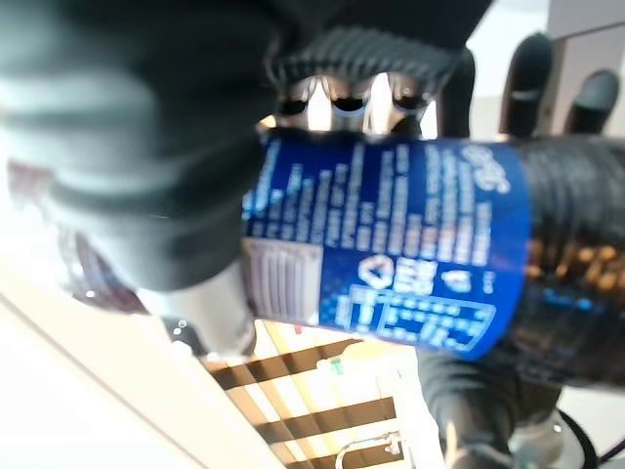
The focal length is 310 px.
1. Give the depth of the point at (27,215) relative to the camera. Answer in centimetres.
Looks like 8.5 centimetres.
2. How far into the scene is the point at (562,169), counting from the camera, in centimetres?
Around 8.8 centimetres.
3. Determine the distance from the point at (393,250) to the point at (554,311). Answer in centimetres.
Roughly 5.4 centimetres in a straight line.
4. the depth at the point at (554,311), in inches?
I'd estimate 3.6 inches.
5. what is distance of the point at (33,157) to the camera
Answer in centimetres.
I'd estimate 4.6 centimetres.
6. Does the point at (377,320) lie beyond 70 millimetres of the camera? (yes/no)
yes
